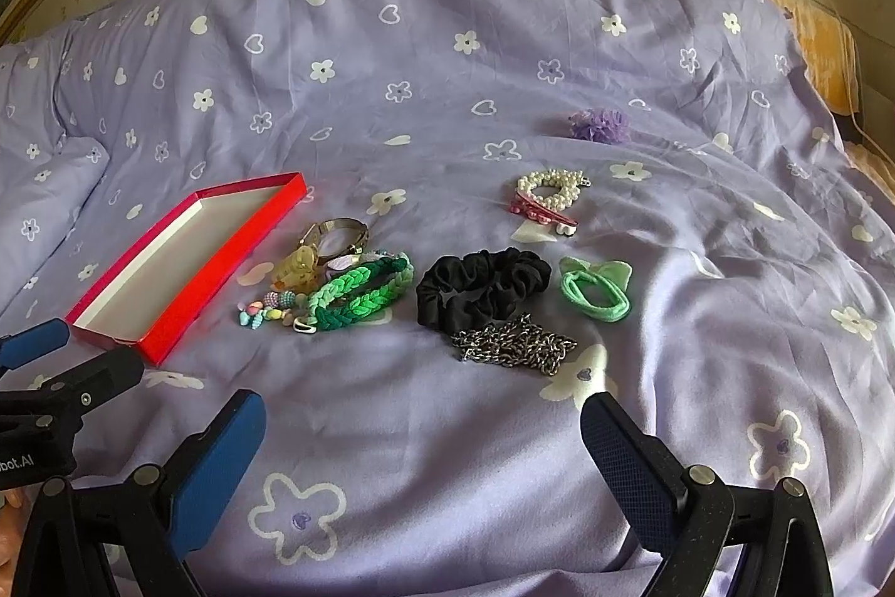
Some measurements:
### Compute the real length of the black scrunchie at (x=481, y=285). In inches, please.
Estimated 3.3 inches.

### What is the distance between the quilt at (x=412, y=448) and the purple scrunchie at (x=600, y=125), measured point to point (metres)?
About 0.401 metres, straight-line.

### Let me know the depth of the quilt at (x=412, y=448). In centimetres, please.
Roughly 15.9 centimetres from the viewpoint.

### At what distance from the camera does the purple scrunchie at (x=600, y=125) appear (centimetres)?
The purple scrunchie at (x=600, y=125) sits about 38.6 centimetres away.

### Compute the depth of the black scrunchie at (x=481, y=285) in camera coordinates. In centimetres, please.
23.2 centimetres or so.

